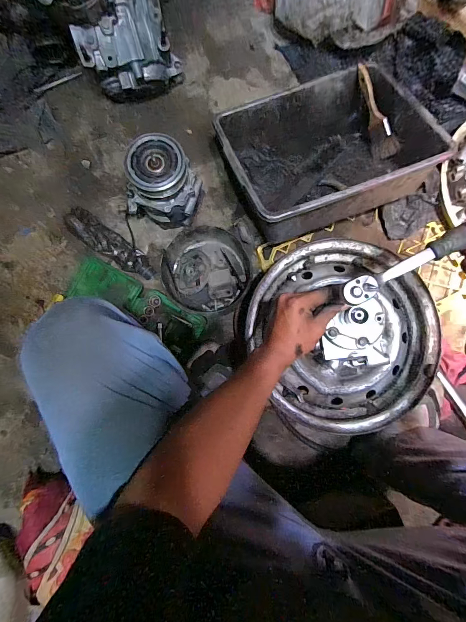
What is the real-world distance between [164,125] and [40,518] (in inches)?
35.01

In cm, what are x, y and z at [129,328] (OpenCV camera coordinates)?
(-11.3, 1.9, 34.5)

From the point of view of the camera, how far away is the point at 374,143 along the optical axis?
711 mm

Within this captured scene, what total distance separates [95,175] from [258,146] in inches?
15.65

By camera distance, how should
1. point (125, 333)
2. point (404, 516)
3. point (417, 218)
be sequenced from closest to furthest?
point (125, 333) < point (404, 516) < point (417, 218)

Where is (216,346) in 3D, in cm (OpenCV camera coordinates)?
(-3.9, 7.9, 71.9)

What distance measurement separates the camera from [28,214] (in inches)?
29.91

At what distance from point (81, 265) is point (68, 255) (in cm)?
4.1

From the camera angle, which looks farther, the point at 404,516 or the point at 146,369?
the point at 404,516

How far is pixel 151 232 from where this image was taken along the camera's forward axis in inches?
30.22

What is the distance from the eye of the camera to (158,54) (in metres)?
0.683

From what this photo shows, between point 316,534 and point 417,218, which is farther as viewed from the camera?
point 417,218

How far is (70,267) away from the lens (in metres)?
0.744

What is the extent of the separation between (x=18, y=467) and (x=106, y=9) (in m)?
0.961

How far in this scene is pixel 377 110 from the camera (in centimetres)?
68.7

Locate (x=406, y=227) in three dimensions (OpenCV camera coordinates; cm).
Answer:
(41.0, -19.8, 75.3)

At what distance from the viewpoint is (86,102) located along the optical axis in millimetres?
755

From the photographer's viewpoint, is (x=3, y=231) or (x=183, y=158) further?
(x=3, y=231)

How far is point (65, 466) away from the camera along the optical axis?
0.331 metres

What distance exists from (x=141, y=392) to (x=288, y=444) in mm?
482

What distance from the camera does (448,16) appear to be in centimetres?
66.7

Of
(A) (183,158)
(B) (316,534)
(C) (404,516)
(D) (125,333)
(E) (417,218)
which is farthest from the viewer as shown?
(E) (417,218)

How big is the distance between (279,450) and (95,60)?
910mm
